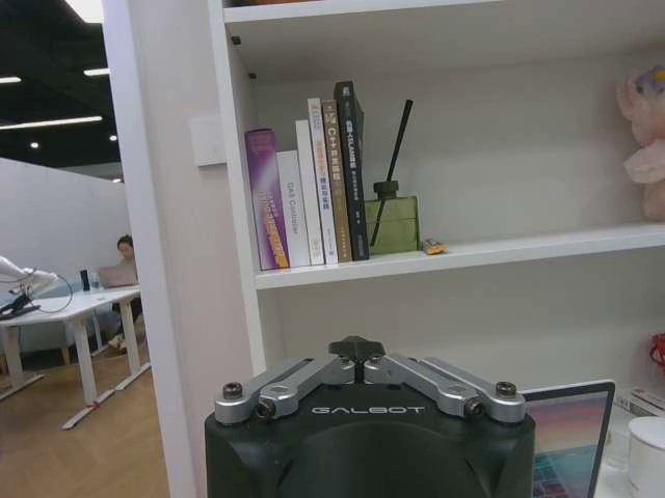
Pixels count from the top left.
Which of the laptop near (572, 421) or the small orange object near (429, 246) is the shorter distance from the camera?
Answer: laptop
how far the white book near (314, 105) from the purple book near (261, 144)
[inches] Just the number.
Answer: 3.7
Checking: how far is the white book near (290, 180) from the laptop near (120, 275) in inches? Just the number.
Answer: 160.6
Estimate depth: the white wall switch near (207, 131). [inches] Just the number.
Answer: 30.0
